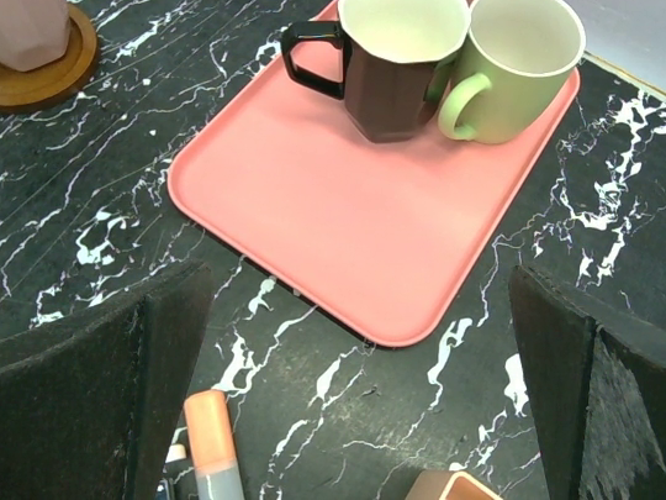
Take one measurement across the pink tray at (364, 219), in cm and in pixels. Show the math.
True span ~ 22.2 cm
Edge pixels: (257, 75), (499, 221)
Span in pixels = sqrt((499 - 257)**2 + (221 - 75)**2) = 283 px
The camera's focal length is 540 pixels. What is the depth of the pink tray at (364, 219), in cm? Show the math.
Depth = focal length * true span / span in pixels = 540 * 22.2 / 283 = 42.4 cm
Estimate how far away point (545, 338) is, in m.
0.118
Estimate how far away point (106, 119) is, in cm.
40.7
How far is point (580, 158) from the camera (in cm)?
44.2
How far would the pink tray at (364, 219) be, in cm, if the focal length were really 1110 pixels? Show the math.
Depth = focal length * true span / span in pixels = 1110 * 22.2 / 283 = 87.1 cm
